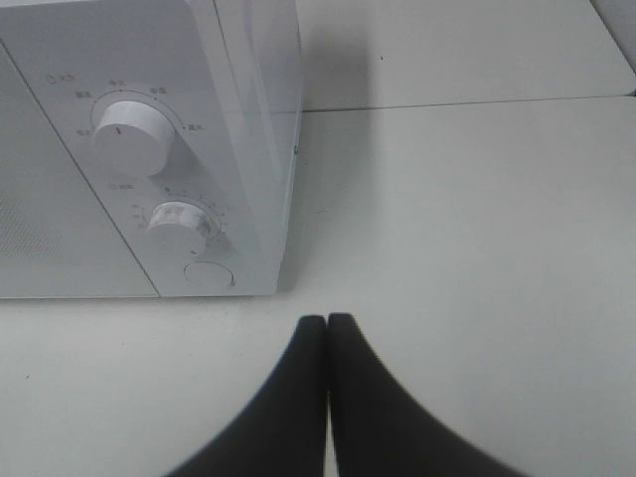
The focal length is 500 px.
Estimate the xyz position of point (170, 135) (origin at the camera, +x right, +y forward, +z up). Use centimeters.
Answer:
(-7.4, 25.1, 4.3)

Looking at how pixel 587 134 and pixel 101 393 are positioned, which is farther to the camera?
pixel 587 134

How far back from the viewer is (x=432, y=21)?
26.38 inches

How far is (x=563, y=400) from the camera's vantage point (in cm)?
33.6

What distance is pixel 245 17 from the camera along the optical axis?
29.5cm

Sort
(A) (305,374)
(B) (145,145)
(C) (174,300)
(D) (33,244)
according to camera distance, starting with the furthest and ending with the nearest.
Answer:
(C) (174,300) → (D) (33,244) → (B) (145,145) → (A) (305,374)

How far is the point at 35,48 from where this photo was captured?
0.224 metres

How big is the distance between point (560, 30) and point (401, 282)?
1.443 feet

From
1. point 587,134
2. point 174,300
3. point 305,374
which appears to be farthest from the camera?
point 587,134

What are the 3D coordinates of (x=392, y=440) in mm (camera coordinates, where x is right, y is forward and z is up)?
(10, 68, -30)

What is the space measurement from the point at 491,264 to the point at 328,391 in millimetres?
341

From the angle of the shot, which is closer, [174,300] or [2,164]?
[2,164]

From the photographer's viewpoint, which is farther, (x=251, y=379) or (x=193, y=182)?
(x=251, y=379)

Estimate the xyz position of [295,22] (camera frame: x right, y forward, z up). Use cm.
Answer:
(-2.2, 49.7, 19.7)

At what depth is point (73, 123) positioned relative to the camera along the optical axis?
255 mm

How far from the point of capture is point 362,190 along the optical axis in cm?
47.6

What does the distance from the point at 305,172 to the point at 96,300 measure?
222 mm

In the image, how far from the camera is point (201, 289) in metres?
0.377

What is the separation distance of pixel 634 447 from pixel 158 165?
1.093 ft

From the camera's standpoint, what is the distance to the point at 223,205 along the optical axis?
0.300 metres

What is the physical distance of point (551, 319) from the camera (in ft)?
1.232

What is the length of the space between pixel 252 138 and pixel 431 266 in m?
0.194

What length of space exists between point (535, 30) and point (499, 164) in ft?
0.853
